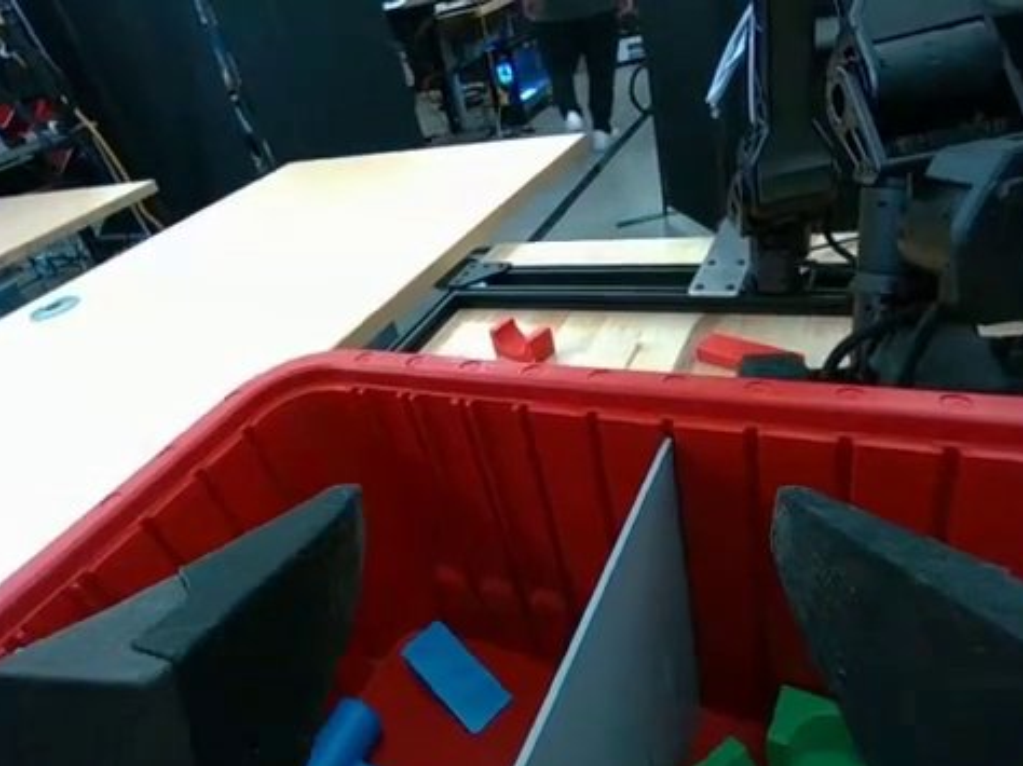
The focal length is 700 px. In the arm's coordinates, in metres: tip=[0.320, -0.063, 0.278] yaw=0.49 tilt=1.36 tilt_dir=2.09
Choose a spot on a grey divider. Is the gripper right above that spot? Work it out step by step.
Grey divider: pixel (618, 713)
Going straight down, the gripper lands: below the picture
Gap right in the picture ~ 0.003 m
Gap up in the picture ~ 0.064 m
Picture right, in the arm's axes = (cos(yaw), sin(yaw)) = (cos(0.49), sin(0.49)) = (0.882, 0.471)
Picture up, in the arm's axes = (-sin(yaw), cos(yaw)) = (-0.471, 0.882)
Move = gap right * picture right + gap up * picture up = 0.003 * (0.882, 0.471) + 0.064 * (-0.471, 0.882) = (-0.027, 0.058) m
Goal = tip + move = (0.320, -0.063) + (-0.027, 0.058) = (0.293, -0.005) m
Length of the move = sqrt((-0.027)**2 + 0.058**2) = 0.064 m
Lined up (within 0.02 m)? 0.064 >= 0.02, so no
